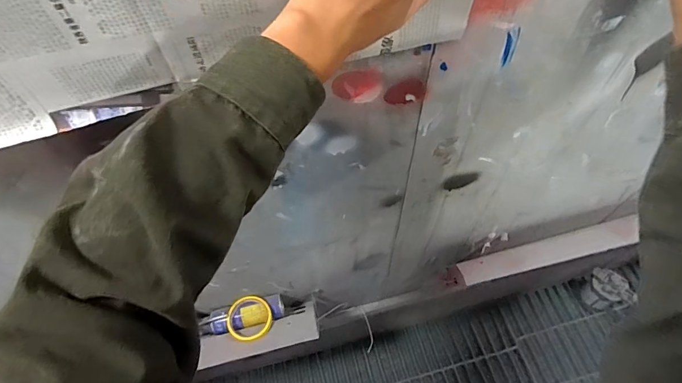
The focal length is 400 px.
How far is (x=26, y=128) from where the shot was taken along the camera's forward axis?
34.3cm

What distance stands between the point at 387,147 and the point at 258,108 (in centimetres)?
29.7

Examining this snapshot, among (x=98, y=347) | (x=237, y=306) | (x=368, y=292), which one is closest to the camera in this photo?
(x=98, y=347)

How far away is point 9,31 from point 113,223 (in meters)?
0.18

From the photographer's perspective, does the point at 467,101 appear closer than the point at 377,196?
Yes

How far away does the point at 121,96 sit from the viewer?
35.3cm

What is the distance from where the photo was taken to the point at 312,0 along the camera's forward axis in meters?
0.28

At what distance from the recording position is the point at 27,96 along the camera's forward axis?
0.33m

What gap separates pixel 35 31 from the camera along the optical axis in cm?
29.1

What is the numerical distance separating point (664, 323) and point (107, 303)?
32.4cm

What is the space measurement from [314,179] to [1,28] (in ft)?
1.14

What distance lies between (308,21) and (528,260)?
2.566ft

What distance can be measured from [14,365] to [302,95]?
0.722ft

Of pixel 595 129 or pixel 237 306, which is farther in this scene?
pixel 237 306

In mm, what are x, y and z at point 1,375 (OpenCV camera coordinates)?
(-174, 95, 206)

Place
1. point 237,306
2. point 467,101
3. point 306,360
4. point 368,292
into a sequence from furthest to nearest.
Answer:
1. point 306,360
2. point 368,292
3. point 237,306
4. point 467,101

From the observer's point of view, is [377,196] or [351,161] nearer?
[351,161]

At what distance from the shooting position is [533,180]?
28.76 inches

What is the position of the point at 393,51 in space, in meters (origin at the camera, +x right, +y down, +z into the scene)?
(0.052, -0.137, 0.389)

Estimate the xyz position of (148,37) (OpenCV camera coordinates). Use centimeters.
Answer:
(-15.2, -12.2, 31.8)

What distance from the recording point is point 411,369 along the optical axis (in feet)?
4.81

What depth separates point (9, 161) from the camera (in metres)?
0.39

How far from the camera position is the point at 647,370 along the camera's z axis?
23.0 cm
